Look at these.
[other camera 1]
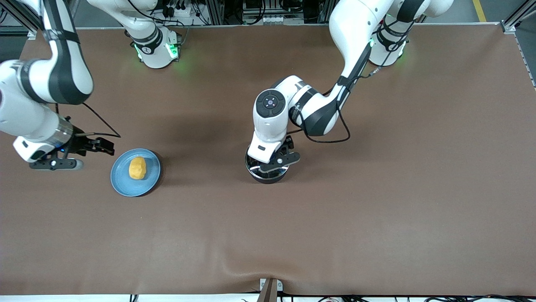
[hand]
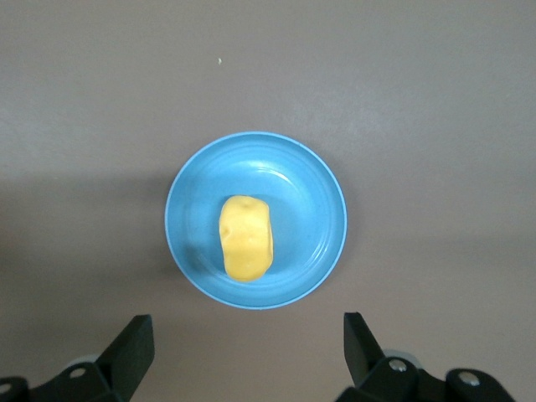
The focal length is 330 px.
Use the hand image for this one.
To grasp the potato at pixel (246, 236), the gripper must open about 5.3 centimetres.
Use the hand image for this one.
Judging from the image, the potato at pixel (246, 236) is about 9.0 centimetres long.
